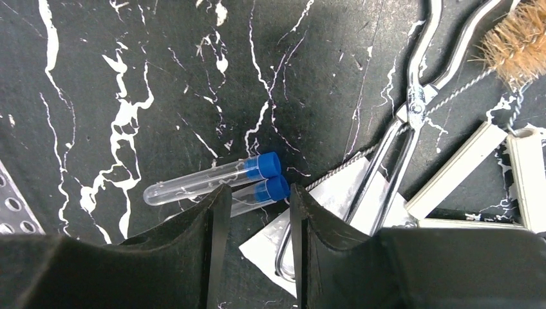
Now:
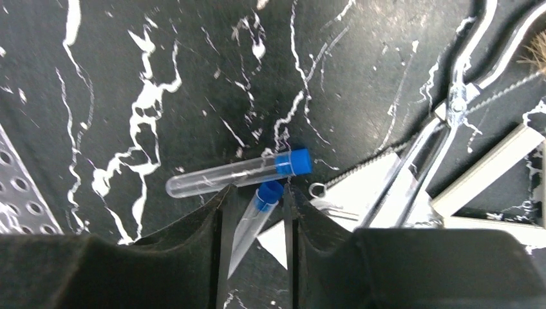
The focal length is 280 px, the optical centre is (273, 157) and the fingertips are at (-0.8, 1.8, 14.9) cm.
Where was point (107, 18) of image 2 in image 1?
[82, 44]
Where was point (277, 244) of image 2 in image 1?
[261, 254]
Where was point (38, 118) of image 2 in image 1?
[27, 140]
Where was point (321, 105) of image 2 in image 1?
[287, 113]
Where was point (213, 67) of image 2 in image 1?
[182, 83]
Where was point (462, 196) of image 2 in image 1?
[434, 197]
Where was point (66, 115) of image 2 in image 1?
[52, 136]
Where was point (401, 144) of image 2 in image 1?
[369, 148]
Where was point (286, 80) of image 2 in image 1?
[251, 91]
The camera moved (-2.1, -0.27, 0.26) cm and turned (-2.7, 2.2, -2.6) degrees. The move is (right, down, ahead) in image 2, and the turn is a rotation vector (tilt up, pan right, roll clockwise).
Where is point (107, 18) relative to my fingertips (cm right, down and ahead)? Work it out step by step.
In image 1: (82, 44)
Lens distortion: small
Corrected for the turn = (82, 44) rotated by (2.7, -2.2, 2.6) degrees = (67, 16)
Parallax in x = 67 - 107 = -40 px
Pixels from centre = 67 - 273 = -206 px
Depth = (focal length * move right - pixels from centre * move ahead) / parallax = (280 * (-2.1) - (-206) * 0.26) / (-40) = (-588 - (-53.56)) / (-40) = -534.44 / (-40) = 13.4 cm
Right of the camera ≈ -8.1 cm
Down from the camera ≈ -6.8 cm
Offset = (right, down, depth) - fingertips = (-8.1, -6.8, 13.4) - (-0.8, 1.8, 14.9) = (-7.3, -8.6, -1.5) cm
Between the fingers? no
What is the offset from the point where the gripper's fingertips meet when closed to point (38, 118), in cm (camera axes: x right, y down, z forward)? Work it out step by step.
In image 1: (27, 140)
Lens distortion: small
Corrected for the turn = (27, 140) rotated by (2.7, -2.2, 2.6) degrees = (7, 114)
Parallax in x = 7 - 38 = -31 px
Pixels from centre = 7 - 273 = -266 px
Depth = (focal length * move right - pixels from centre * move ahead) / parallax = (280 * (-2.1) - (-266) * 0.26) / (-31) = (-588 - (-69.16)) / (-31) = -518.84 / (-31) = 16.7 cm
Right of the camera ≈ -14.2 cm
Down from the camera ≈ -2.3 cm
Offset = (right, down, depth) - fingertips = (-14.2, -2.3, 16.7) - (-0.8, 1.8, 14.9) = (-13.4, -4.1, 1.8) cm
Between the fingers? no
